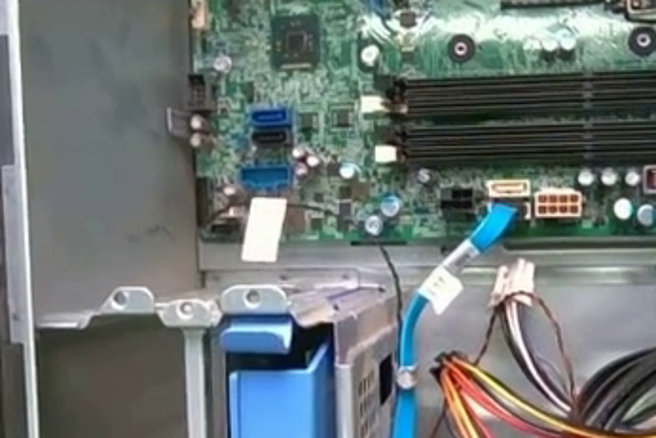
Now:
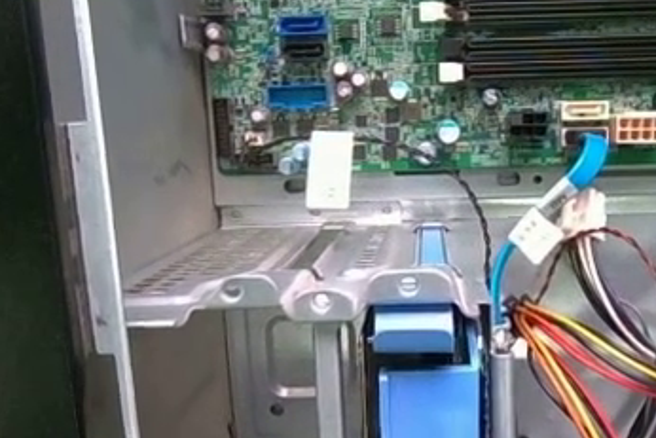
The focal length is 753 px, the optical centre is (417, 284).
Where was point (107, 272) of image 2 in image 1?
[21, 278]
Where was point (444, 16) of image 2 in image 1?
[381, 107]
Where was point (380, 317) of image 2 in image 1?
[233, 325]
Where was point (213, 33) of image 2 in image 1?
[196, 123]
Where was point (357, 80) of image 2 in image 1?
[311, 162]
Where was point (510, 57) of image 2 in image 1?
[444, 143]
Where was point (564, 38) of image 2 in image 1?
[490, 127]
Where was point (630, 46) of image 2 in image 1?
[549, 133]
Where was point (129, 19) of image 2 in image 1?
[112, 108]
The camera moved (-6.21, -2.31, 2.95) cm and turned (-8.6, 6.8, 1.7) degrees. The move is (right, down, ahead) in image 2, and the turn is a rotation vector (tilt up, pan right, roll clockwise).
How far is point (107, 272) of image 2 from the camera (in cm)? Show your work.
Match in image 1: (21, 278)
Lens distortion: small
Without the rotation = (21, 278) rotated by (8.6, -6.8, -1.7) degrees = (-109, 173)
Parallax in x = -109 - 107 = -216 px
Pixels from centre = -109 - 417 = -526 px
Depth = (focal length * move right - pixels from centre * move ahead) / parallax = (753 * (-6.21) - (-526) * 2.95) / (-216) = (-4676.13 - (-1551.7)) / (-216) = -3124.43 / (-216) = 14.5 cm
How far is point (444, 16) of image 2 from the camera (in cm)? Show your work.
Match in image 1: (381, 107)
Lens distortion: small
Without the rotation = (381, 107) rotated by (8.6, -6.8, -1.7) degrees = (279, -18)
Parallax in x = 279 - 444 = -165 px
Pixels from centre = 279 - 417 = -138 px
Depth = (focal length * move right - pixels from centre * move ahead) / parallax = (753 * (-6.21) - (-138) * 2.95) / (-165) = (-4676.13 - (-407.1)) / (-165) = -4269.03 / (-165) = 25.9 cm
